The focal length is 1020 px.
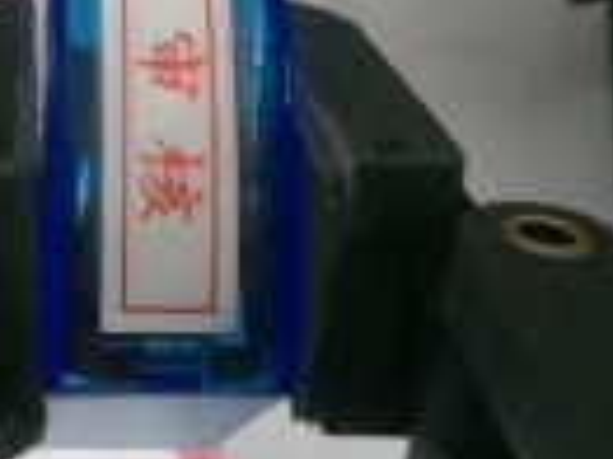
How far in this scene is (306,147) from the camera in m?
0.098

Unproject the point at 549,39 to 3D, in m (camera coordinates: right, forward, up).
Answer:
(0.077, 0.357, 0.063)

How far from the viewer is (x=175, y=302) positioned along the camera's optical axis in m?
0.095

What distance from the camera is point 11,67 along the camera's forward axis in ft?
0.313

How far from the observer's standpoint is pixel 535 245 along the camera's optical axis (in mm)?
86

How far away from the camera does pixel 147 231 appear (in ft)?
0.310

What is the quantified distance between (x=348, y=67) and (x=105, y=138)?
0.086 feet

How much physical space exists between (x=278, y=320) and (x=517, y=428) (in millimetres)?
31

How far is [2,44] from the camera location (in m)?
0.099

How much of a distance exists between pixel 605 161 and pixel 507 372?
0.876 feet

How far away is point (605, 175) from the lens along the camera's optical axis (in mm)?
326

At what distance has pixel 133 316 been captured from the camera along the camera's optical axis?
0.310 feet

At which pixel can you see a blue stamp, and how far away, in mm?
(166, 142), 96 mm

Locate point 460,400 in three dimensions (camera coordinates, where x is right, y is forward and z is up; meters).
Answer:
(0.011, 0.085, -0.013)
